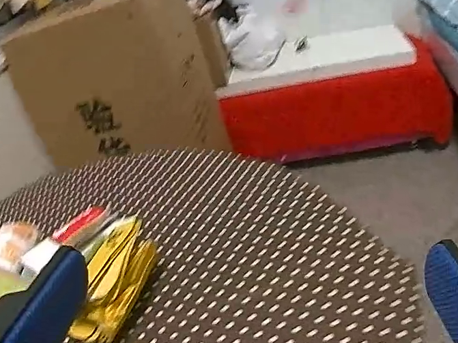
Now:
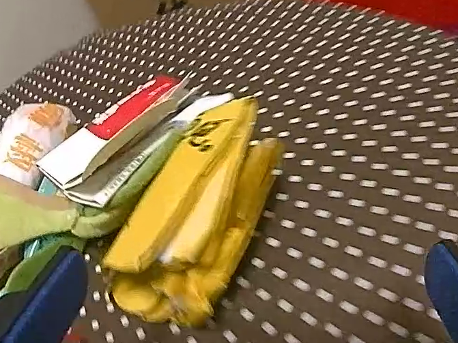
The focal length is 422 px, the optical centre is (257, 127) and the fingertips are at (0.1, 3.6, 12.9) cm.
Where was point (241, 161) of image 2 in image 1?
[132, 251]
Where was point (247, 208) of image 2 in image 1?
[137, 275]
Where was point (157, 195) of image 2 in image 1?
[88, 270]
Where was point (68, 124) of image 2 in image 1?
[37, 235]
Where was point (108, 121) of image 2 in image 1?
[63, 234]
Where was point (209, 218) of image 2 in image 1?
[114, 280]
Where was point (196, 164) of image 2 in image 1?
[107, 254]
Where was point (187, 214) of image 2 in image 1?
[101, 279]
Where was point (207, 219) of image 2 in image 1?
[113, 280]
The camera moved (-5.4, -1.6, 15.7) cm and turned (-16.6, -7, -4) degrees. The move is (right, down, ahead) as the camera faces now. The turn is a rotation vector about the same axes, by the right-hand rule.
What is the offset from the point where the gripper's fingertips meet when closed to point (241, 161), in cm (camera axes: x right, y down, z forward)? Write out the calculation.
In image 1: (132, 251)
Lens distortion: too large to triangulate
Depth by eye ≈ 17.0 cm
Right of the camera = (x - centre x) · depth / focal length = (241 - 257) · 17.0 / 422 = -0.6 cm
Down from the camera = (y - centre y) · depth / focal length = (161 - 127) · 17.0 / 422 = 1.4 cm
Offset = (right, down, depth) - fingertips = (-0.6, 1.4, 17.0) - (0.1, 3.6, 12.9) = (-0.7, -2.2, 4.1) cm
Would closing now pinch that exact spot? no
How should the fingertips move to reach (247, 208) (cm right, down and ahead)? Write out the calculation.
In image 1: (137, 275)
Lens distortion: too large to triangulate
Depth by eye ≈ 16.8 cm
Right of the camera = (x - centre x) · depth / focal length = (247 - 257) · 16.8 / 422 = -0.4 cm
Down from the camera = (y - centre y) · depth / focal length = (208 - 127) · 16.8 / 422 = 3.2 cm
Offset = (right, down, depth) - fingertips = (-0.4, 3.2, 16.8) - (0.1, 3.6, 12.9) = (-0.5, -0.4, 3.9) cm
Would closing now pinch that exact spot? no
